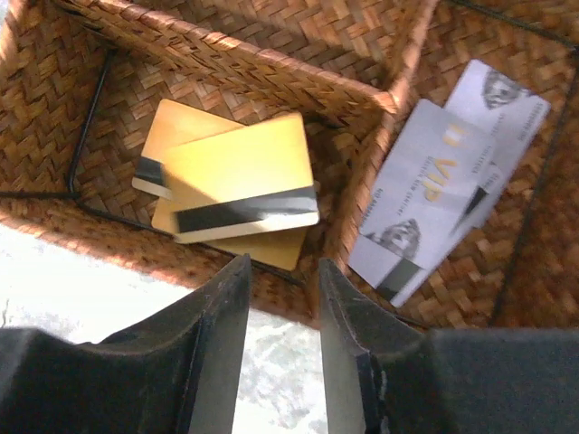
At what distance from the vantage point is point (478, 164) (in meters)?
0.23

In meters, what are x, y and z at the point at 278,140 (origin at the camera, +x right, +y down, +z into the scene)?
(-0.006, -0.039, 0.200)

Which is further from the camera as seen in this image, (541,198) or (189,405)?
(541,198)

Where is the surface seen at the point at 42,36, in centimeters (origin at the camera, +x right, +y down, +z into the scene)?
(-10.7, -7.8, 17.0)

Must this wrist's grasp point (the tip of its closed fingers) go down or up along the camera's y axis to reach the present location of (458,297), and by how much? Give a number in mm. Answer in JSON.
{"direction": "down", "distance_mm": 30}

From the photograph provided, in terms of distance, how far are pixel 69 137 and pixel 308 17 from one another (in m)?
0.15

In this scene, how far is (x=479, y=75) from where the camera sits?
225 mm

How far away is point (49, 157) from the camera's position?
200mm

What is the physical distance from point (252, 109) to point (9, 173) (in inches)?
4.81

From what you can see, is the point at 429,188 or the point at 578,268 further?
the point at 429,188

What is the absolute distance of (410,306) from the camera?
0.23 m

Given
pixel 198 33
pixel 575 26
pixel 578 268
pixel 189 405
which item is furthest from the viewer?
pixel 575 26

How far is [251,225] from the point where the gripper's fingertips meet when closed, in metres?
0.06

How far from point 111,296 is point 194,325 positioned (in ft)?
0.57

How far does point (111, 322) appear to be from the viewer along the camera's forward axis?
231 mm

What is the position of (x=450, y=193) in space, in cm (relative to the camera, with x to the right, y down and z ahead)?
(9.3, -1.3, 22.5)

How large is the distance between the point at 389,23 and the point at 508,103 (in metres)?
0.08

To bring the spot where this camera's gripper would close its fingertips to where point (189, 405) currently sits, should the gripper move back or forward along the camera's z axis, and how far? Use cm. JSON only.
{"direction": "back", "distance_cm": 8.2}

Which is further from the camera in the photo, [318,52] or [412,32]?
[318,52]

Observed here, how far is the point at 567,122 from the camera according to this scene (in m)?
0.22

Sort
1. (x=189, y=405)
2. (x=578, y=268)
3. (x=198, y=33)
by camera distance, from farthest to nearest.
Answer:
(x=578, y=268) > (x=198, y=33) > (x=189, y=405)

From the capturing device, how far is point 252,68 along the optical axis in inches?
6.65

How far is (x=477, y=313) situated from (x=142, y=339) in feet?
0.70

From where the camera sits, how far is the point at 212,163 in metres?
0.21

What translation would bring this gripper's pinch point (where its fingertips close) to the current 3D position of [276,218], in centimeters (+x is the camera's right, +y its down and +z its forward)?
(-0.4, -1.7, 5.2)

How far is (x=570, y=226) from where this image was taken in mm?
190

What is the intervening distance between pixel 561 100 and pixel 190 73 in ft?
0.71
